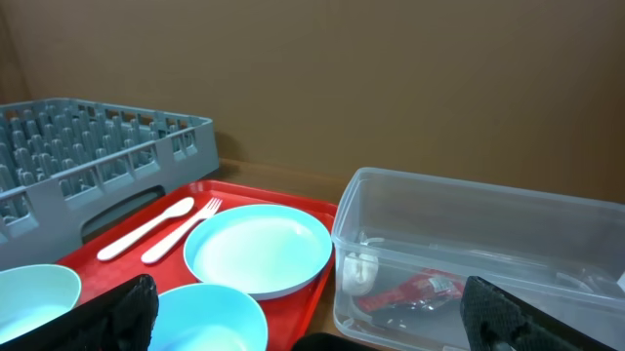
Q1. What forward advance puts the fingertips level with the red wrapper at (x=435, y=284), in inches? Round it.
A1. 5 inches

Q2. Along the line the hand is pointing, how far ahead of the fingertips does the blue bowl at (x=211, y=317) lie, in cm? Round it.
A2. 14 centimeters

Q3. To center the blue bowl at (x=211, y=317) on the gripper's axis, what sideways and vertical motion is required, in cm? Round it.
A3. Left: 9 centimeters, down: 17 centimeters

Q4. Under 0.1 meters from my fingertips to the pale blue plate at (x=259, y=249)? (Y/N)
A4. N

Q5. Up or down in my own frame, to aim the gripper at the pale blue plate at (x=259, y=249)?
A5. Down

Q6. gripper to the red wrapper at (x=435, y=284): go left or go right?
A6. Right

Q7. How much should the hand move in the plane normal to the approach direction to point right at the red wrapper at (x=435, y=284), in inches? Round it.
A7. Right: 4 inches, down: 5 inches

